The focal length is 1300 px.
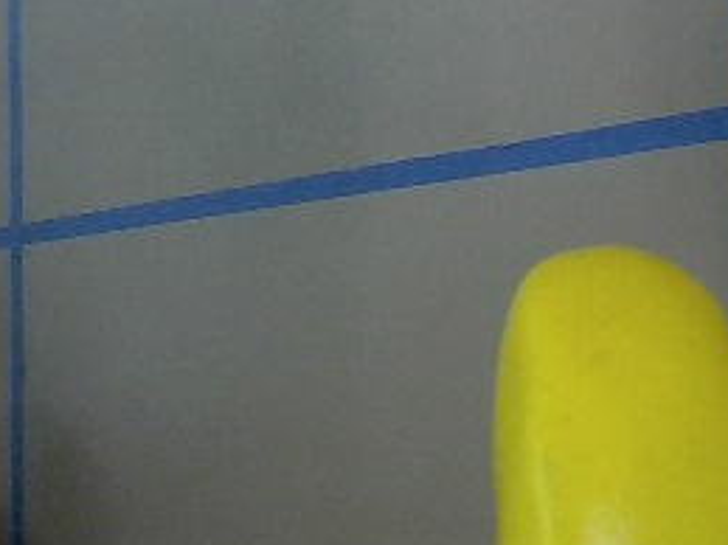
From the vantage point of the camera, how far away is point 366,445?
18.91 inches

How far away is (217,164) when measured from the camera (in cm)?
54.5

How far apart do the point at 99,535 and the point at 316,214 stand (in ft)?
0.63

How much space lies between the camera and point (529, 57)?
1.406 ft

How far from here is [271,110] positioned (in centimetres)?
52.3

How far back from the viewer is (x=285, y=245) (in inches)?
20.25

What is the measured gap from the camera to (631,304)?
6.47 inches

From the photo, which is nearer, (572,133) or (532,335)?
(532,335)

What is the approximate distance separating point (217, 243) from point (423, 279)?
4.52 inches

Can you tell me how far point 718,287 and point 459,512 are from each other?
0.13m

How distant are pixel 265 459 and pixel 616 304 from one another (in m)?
0.37

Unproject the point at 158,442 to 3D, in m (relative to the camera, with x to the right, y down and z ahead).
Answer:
(-0.085, 0.071, 0.570)

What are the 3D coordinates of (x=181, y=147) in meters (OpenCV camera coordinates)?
(-0.076, -0.053, 0.564)

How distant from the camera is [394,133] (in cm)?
47.3

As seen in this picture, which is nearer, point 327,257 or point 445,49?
point 445,49

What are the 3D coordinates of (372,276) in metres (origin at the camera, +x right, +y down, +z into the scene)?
(0.003, 0.001, 0.480)

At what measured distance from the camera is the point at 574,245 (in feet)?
1.36

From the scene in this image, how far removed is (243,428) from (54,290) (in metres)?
0.15

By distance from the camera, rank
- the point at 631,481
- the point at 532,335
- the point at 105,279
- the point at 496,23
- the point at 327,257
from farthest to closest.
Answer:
1. the point at 105,279
2. the point at 327,257
3. the point at 496,23
4. the point at 532,335
5. the point at 631,481

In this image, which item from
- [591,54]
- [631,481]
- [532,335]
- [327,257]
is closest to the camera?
[631,481]

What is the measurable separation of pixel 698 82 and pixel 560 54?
0.06m

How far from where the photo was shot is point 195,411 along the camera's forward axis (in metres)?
0.55

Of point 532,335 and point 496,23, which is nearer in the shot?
point 532,335
